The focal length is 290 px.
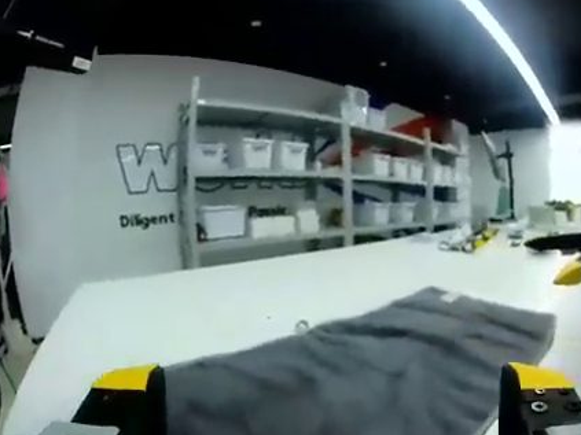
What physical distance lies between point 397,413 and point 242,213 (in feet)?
9.055

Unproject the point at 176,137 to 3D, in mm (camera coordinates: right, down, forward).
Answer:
(-1247, -868, 2916)

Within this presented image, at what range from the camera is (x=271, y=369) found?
353 mm

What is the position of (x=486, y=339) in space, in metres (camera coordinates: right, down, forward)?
(0.304, 0.189, 0.350)

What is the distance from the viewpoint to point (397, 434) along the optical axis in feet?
0.664

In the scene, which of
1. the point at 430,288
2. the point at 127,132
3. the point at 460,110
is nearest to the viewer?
the point at 430,288

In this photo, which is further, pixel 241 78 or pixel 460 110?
pixel 460 110

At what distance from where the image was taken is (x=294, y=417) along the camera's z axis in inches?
9.82

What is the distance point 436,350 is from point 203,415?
32.7cm

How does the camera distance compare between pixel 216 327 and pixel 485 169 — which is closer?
pixel 216 327

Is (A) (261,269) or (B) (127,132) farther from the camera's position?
(B) (127,132)

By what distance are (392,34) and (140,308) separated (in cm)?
356.5

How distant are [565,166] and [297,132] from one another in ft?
17.096

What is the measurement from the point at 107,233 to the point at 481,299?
9.924 ft

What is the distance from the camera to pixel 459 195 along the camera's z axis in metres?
4.662

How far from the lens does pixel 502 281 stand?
0.642 metres

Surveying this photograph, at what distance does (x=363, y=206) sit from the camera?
151.43 inches

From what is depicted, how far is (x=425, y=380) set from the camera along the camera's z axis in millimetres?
283

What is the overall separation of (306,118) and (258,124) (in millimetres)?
568

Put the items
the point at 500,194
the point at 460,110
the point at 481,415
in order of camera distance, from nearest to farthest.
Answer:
the point at 481,415 → the point at 500,194 → the point at 460,110

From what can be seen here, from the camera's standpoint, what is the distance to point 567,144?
3.641 meters

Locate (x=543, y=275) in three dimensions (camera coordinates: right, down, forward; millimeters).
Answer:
(782, 166, 641)

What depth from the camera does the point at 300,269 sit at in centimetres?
99.7
